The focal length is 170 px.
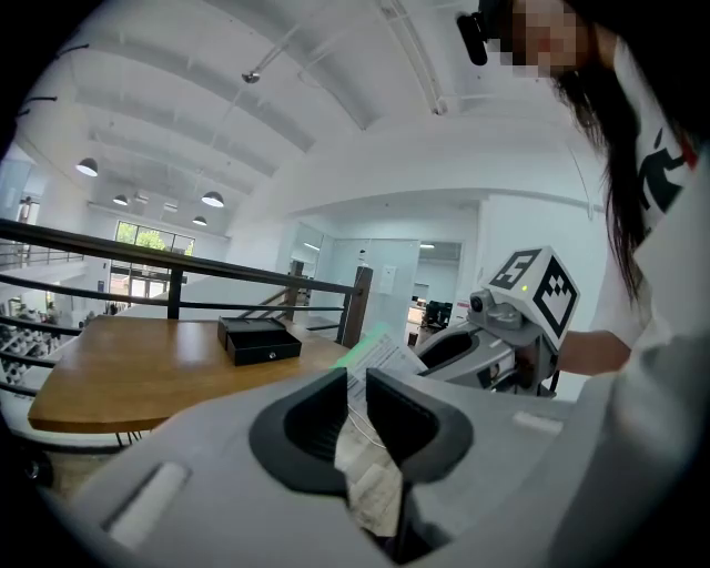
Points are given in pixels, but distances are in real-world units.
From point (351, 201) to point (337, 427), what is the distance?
8.072ft

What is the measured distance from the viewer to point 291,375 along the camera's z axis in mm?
437

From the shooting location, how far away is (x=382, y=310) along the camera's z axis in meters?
3.77

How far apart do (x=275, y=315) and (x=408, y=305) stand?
259.6 cm

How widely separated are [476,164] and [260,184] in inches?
197.94

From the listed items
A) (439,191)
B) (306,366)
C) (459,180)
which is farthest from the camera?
(439,191)

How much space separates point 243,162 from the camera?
2.91 metres

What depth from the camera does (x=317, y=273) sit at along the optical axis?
4.43 metres

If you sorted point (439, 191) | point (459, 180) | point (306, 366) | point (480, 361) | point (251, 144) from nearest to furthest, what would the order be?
point (480, 361) → point (306, 366) → point (459, 180) → point (439, 191) → point (251, 144)

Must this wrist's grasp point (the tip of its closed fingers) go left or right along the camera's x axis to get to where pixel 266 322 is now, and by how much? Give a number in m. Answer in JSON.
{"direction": "left", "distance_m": 0.398}

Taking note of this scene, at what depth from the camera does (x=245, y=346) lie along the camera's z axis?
51.2 centimetres

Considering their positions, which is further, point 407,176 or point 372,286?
point 372,286

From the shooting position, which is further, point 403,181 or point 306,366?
point 403,181

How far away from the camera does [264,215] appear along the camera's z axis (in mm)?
3555

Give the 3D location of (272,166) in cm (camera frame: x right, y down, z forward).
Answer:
(-212.7, -299.6, 345.1)

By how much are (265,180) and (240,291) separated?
3502 millimetres

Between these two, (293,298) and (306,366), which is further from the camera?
(293,298)

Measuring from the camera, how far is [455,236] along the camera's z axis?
3.01 m

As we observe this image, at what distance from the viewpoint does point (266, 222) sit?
3536 mm

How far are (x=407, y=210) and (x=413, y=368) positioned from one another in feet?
13.00

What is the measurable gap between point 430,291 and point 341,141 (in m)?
4.63

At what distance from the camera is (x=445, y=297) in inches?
190.61

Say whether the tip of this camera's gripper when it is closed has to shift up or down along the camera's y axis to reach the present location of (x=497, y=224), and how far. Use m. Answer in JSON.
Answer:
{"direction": "up", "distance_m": 0.585}

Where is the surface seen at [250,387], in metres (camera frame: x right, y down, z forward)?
(-0.258, 0.249, 0.329)

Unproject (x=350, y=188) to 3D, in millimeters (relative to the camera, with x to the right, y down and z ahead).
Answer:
(-92, -1358, 2140)

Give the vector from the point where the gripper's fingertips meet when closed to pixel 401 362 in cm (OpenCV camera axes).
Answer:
(2.9, 1.1, 2.1)

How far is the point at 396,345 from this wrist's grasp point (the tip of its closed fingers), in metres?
0.04
